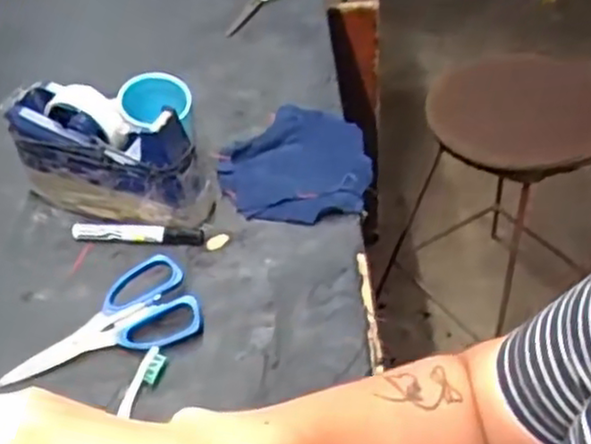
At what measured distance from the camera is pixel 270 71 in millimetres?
890

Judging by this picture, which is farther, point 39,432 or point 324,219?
point 324,219

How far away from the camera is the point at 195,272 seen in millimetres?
664

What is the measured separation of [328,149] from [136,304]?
0.266 metres

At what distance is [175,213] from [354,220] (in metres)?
0.177

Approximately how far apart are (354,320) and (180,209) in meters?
0.208

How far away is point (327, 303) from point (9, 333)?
0.292m

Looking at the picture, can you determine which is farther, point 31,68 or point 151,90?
point 31,68

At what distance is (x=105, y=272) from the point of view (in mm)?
685

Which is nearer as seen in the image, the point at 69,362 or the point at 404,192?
the point at 69,362

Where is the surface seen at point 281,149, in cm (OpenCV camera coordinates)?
(-1.6, -8.0, 77.4)

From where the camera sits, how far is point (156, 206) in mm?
692

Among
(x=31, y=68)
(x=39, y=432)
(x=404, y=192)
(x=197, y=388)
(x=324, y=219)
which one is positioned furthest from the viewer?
(x=404, y=192)

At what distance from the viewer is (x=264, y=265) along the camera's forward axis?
0.667 meters

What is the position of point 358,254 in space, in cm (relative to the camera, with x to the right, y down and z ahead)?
(6.0, 3.1, 66.7)

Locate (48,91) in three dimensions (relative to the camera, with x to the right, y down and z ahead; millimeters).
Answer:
(-251, -133, 714)

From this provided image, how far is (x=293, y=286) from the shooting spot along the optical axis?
648 millimetres

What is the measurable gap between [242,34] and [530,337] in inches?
27.85

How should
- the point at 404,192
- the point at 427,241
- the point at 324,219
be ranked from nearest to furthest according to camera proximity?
1. the point at 324,219
2. the point at 427,241
3. the point at 404,192

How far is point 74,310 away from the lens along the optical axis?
0.667 metres

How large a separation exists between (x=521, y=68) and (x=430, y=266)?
0.478m

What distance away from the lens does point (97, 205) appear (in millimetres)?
717

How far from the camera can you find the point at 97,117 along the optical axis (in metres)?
0.685
